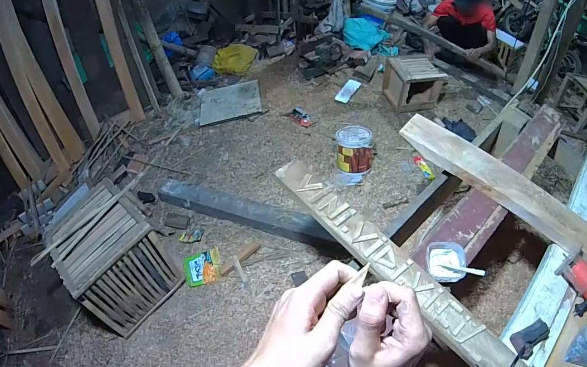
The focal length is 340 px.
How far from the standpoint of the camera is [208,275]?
141.8 cm

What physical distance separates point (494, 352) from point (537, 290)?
242 millimetres

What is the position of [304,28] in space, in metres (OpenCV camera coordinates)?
(0.051, -1.047, 2.147)

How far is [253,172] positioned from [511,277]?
1335 mm

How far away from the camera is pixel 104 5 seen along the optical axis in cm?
172.8

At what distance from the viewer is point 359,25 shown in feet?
8.521

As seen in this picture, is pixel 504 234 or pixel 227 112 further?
pixel 227 112

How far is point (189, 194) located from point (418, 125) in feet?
3.715

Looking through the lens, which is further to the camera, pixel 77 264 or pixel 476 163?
pixel 77 264

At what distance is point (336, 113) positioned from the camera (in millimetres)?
2096

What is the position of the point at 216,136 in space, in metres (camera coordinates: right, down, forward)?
(-0.464, -0.291, 2.032)

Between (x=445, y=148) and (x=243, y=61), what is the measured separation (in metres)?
1.849

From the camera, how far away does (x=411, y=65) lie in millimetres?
1910

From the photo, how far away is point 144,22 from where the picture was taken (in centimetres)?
186.8

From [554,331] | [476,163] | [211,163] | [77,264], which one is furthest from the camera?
[211,163]

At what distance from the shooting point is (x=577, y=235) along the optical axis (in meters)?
0.702

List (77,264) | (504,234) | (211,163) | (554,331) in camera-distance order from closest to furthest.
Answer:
1. (554,331)
2. (77,264)
3. (504,234)
4. (211,163)

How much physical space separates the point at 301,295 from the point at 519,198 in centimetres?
81.9

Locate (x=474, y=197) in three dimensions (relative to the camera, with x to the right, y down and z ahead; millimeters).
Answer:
(501, 28, 861)

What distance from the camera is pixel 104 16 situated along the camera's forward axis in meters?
1.784

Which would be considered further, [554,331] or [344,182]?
[344,182]

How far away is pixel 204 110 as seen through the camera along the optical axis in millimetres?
2161

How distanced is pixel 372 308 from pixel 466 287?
115.8 cm
